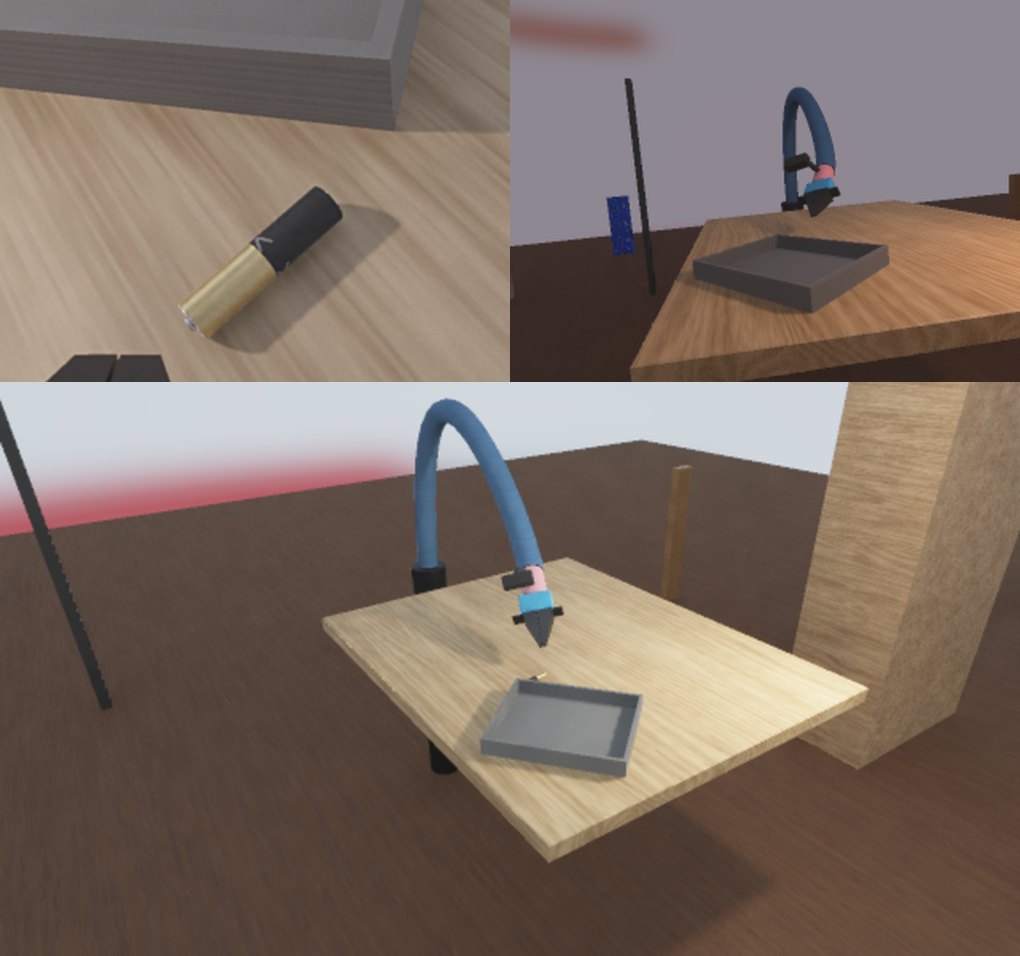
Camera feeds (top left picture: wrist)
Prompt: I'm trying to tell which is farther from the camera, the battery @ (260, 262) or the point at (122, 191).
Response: point at (122, 191)

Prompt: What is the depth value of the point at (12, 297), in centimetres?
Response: 18.0

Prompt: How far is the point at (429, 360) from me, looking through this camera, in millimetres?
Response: 151

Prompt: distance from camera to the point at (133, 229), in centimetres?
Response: 18.4

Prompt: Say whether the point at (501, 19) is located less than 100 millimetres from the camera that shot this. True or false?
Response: false

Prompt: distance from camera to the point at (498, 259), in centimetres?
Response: 16.0

